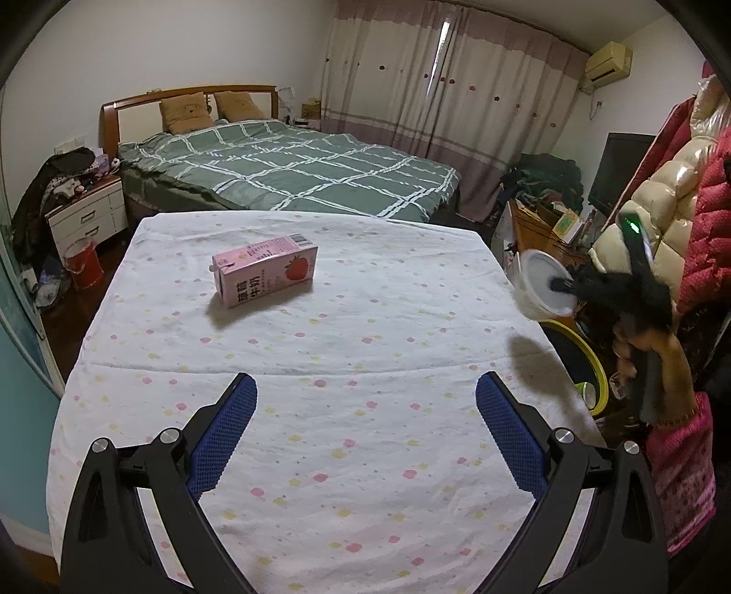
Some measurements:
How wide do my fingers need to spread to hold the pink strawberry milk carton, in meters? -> About 0.06 metres.
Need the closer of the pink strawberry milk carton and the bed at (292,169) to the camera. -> The pink strawberry milk carton.
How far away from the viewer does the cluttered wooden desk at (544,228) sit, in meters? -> About 1.51 metres.
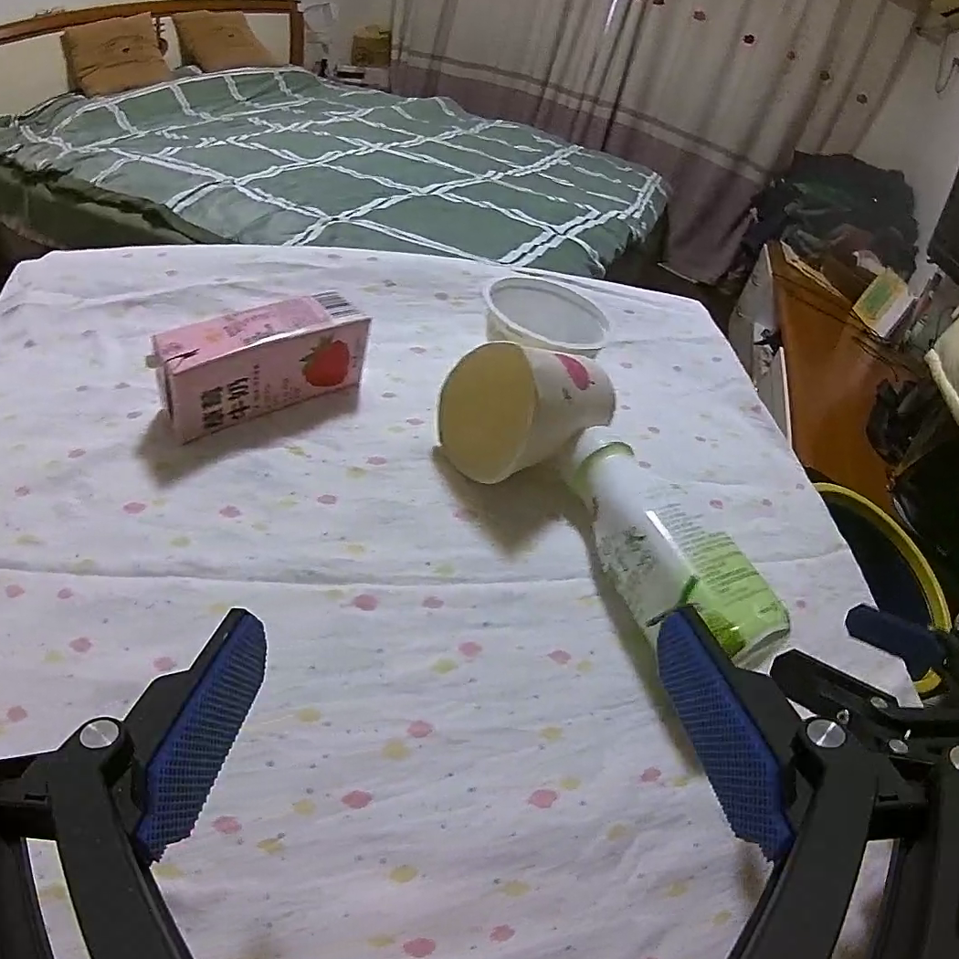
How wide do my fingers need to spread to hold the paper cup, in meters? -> About 0.10 metres.
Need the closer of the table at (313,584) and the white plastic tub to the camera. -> The table.
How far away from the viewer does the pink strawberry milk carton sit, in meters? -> About 0.28 metres.
